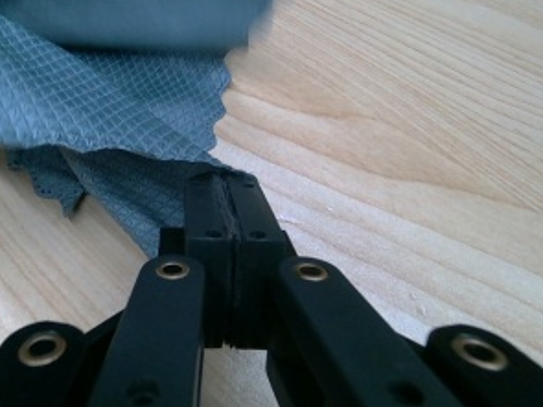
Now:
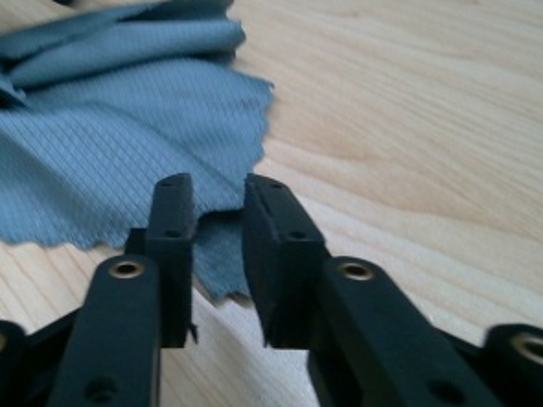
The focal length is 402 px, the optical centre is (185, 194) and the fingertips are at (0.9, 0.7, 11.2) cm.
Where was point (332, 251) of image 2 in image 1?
[306, 236]
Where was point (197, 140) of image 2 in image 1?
[153, 92]
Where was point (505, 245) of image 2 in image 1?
[499, 218]
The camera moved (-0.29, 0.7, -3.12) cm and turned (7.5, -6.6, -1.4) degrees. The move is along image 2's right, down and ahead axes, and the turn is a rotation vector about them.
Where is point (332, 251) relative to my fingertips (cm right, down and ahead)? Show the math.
Same point in image 1: (306, 236)
Lens distortion: small
Without the rotation = (306, 236) rotated by (-7.5, 6.6, 1.4) degrees = (360, 297)
Disparity in y = 297 - 251 = 46 px
Pixels from centre = 297 - 194 = 103 px
Depth = (focal length · move down - pixels from centre · move ahead) / disparity = (402 · 0.7 - 103 · (-3.12)) / 46 = (281.4 - (-321.36)) / 46 = 602.76 / 46 = 13.1 cm
Right of the camera = (x - centre x) · depth / focal length = (332 - 185) · 13.1 / 402 = 4.8 cm
Down from the camera = (y - centre y) · depth / focal length = (251 - 194) · 13.1 / 402 = 1.9 cm
From the fingertips = (right, down, depth) - fingertips = (4.8, 1.9, 13.1) - (0.9, 0.7, 11.2) = (3.9, 1.2, 1.9) cm
Between the fingers? maybe
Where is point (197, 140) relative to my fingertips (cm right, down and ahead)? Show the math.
Same point in image 1: (153, 92)
Lens distortion: small
Without the rotation = (153, 92) rotated by (-7.5, 6.6, 1.4) degrees = (201, 147)
Disparity in y = 147 - 140 = 7 px, too small to triangulate
Depth ≈ 17.1 cm
Right of the camera = (x - centre x) · depth / focal length = (197 - 185) · 17.1 / 402 = 0.5 cm
Down from the camera = (y - centre y) · depth / focal length = (140 - 194) · 17.1 / 402 = -2.3 cm
From the fingertips = (right, down, depth) - fingertips = (0.5, -2.3, 17.1) - (0.9, 0.7, 11.2) = (-0.4, -3.0, 5.9) cm
Between the fingers? no
